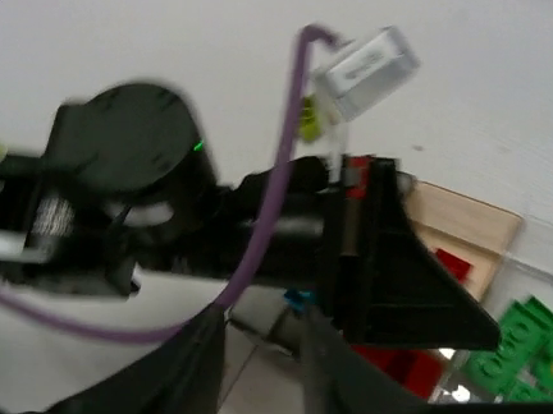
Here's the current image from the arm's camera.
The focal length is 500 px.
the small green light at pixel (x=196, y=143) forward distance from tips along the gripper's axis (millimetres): 84
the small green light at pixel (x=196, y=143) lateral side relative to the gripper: left
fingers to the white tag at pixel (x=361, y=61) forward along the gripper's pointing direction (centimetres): 12.7
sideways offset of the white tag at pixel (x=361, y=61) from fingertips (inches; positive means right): +1.6
